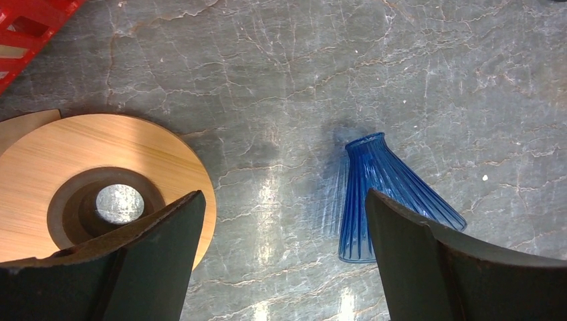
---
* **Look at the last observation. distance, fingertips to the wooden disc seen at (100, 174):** 10.5 cm
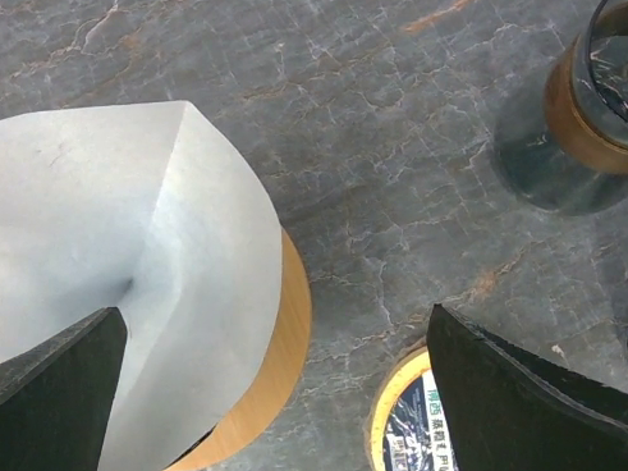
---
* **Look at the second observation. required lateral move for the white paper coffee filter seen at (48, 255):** left
